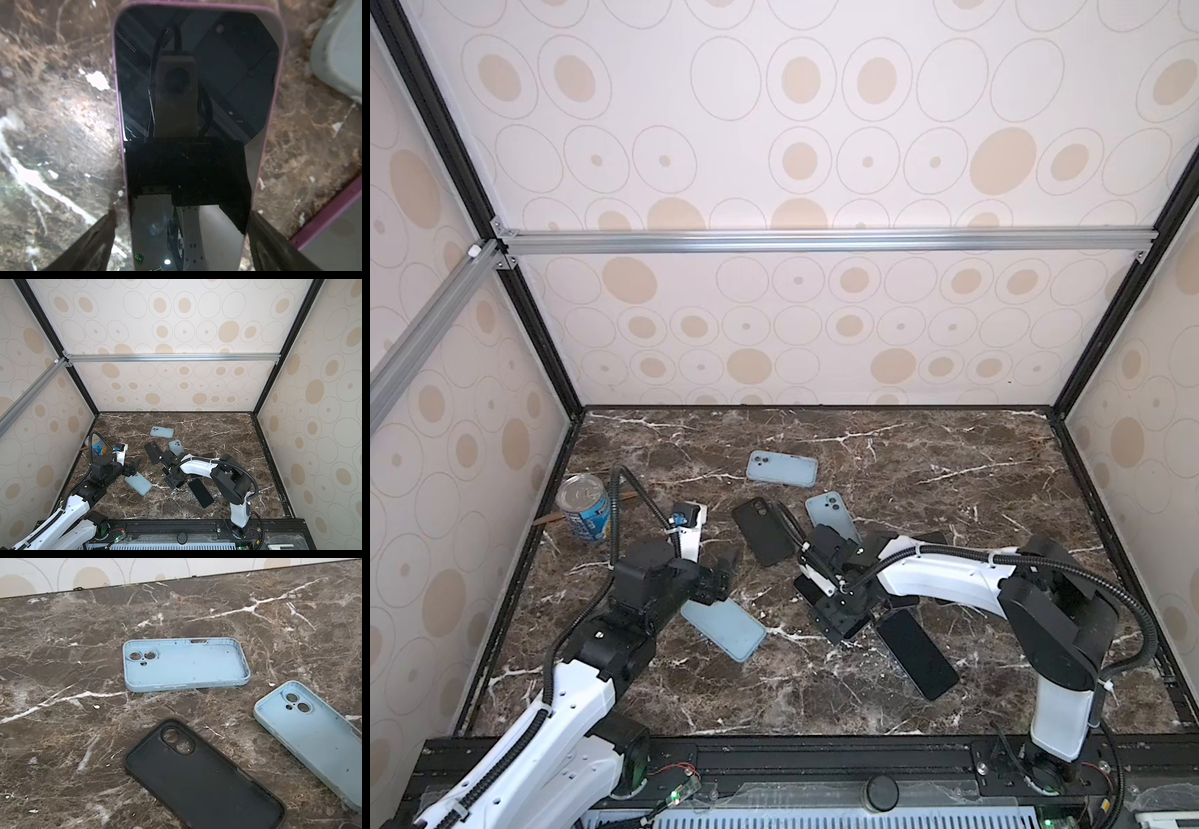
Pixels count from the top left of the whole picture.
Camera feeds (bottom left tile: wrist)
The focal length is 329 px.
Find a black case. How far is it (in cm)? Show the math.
Pixel: (203, 792)
Edge pixels: (181, 820), (233, 762)
Apparent span = √((233 - 181)² + (820 - 762)²) = 78 px
Actual span ≈ 7.6 cm
Distance = focal length · actual span / apparent span = 329 · 7.6 / 78 = 32.1 cm
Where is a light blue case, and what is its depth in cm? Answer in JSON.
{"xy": [328, 743], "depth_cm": 34.9}
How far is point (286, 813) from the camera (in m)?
0.29
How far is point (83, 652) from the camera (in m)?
0.40
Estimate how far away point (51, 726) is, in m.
0.34
